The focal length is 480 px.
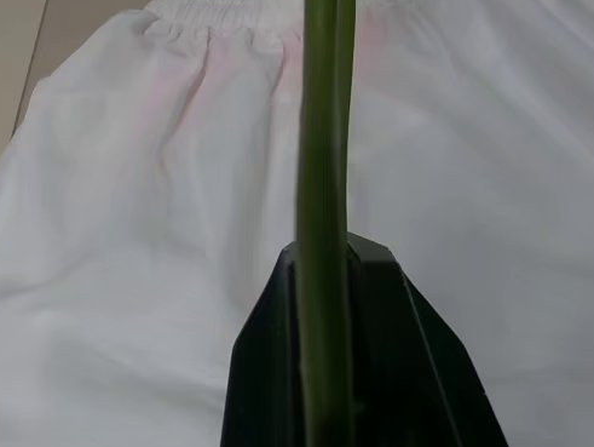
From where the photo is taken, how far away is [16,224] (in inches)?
10.17

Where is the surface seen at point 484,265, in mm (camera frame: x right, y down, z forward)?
(78, 18, 202)

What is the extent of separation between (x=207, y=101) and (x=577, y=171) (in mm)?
179

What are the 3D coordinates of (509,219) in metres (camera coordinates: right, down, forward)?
(0.090, -0.002, 0.205)

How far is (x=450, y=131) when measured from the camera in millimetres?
223

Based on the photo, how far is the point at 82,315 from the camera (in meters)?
0.230

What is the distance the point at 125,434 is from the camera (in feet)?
0.689

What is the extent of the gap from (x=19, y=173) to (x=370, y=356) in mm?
266

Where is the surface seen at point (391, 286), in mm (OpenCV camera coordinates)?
(14, 9, 70)

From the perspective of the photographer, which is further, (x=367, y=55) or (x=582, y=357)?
(x=367, y=55)

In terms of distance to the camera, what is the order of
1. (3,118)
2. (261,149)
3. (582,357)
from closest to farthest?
(582,357)
(261,149)
(3,118)

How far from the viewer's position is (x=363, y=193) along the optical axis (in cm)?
22.4

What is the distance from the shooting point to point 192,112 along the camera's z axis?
0.253 metres

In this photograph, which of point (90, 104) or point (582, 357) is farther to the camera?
point (90, 104)

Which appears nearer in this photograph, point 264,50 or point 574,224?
point 574,224

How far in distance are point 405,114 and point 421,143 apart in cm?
1.7

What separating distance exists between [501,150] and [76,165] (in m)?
0.216

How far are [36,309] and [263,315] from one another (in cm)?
21.4

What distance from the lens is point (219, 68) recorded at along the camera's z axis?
26.0cm

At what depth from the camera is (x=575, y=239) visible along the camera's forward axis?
0.195 m

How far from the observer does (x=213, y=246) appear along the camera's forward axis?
0.733ft

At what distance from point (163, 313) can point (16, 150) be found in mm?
139

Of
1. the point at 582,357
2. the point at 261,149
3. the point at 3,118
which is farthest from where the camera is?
the point at 3,118
